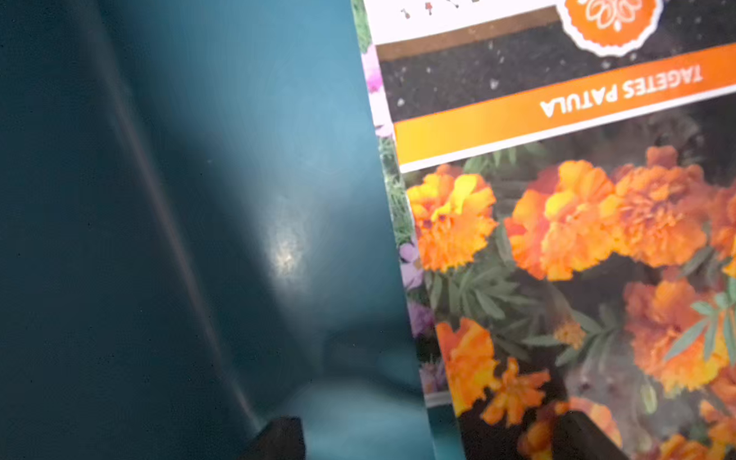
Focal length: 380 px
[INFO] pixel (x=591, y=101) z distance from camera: 8.7 cm
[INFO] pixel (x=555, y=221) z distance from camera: 8.9 cm
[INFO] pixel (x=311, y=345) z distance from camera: 11.2 cm
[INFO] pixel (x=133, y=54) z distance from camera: 10.5 cm
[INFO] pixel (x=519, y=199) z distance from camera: 9.0 cm
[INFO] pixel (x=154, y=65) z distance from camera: 10.5 cm
